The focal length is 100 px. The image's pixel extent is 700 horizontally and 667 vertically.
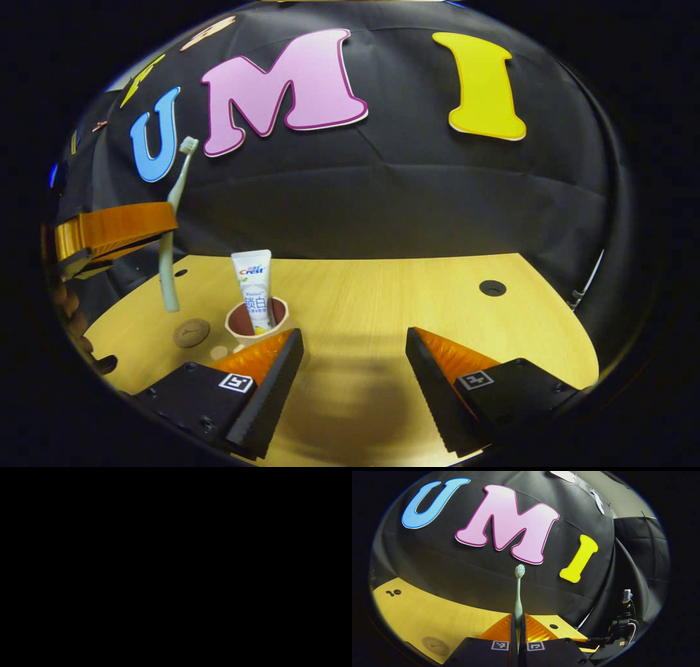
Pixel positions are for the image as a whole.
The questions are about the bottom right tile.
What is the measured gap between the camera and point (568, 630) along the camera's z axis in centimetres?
45.3

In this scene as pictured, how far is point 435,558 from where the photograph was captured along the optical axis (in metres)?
0.277

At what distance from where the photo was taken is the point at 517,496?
0.308 meters

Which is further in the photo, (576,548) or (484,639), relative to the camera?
(576,548)

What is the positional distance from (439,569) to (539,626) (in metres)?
0.428

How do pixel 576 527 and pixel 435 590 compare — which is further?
pixel 576 527

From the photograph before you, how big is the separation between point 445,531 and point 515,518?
27.3 centimetres

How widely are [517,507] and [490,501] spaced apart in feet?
0.363

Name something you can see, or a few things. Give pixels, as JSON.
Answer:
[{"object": "toothbrush", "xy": [518, 593]}]

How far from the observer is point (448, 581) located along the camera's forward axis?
13.22 inches

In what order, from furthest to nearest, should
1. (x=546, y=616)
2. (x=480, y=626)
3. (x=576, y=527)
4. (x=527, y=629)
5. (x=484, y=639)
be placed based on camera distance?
1. (x=546, y=616)
2. (x=576, y=527)
3. (x=480, y=626)
4. (x=527, y=629)
5. (x=484, y=639)

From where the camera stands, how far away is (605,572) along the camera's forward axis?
656mm

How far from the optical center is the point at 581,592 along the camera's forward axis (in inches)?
24.12

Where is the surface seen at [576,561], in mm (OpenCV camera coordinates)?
(280, -48, 512)

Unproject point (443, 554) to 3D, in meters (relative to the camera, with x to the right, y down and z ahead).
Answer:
(-0.310, -0.066, 0.287)

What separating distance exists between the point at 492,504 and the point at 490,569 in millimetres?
290

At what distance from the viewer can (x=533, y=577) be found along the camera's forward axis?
0.460 metres

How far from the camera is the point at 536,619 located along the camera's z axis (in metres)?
0.526
